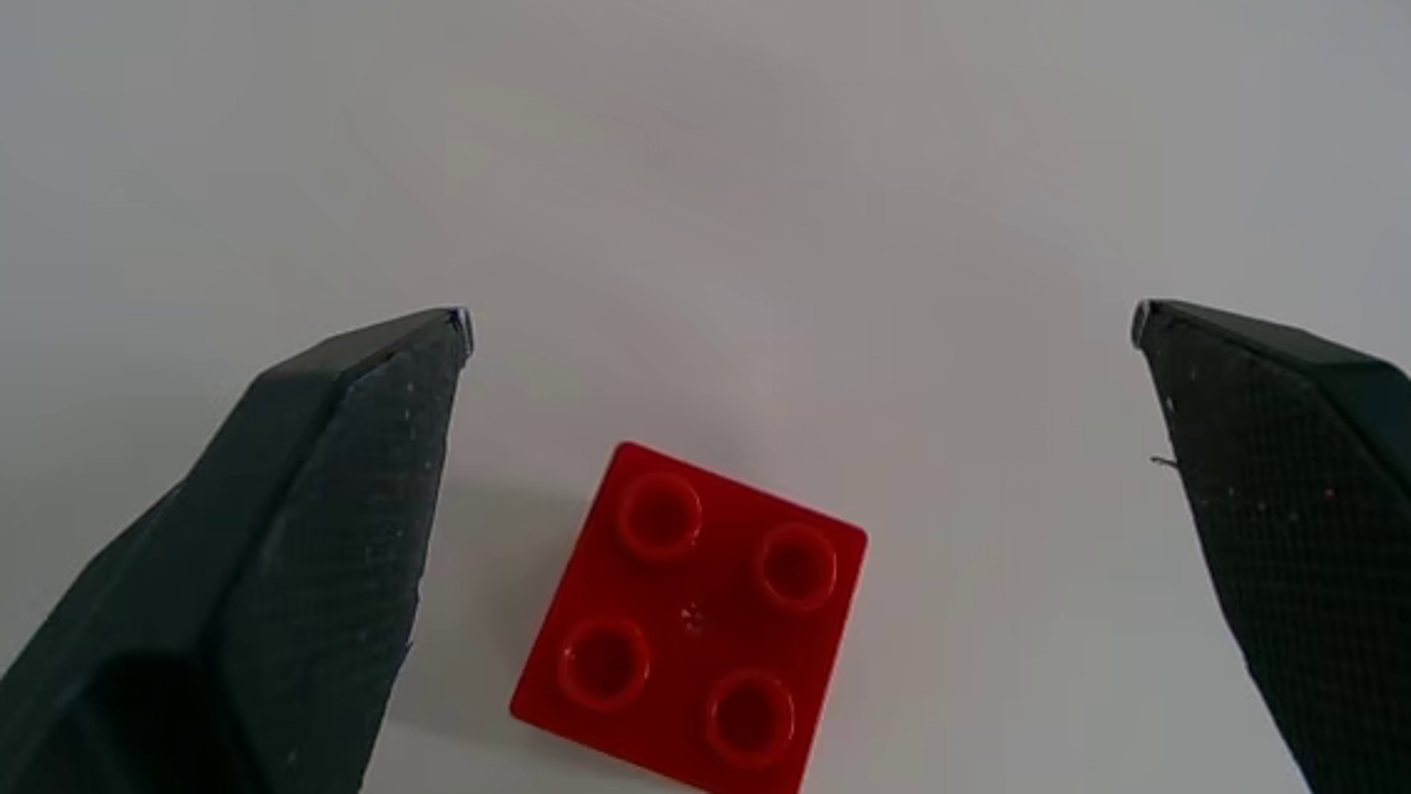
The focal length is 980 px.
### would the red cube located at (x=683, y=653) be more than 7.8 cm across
No

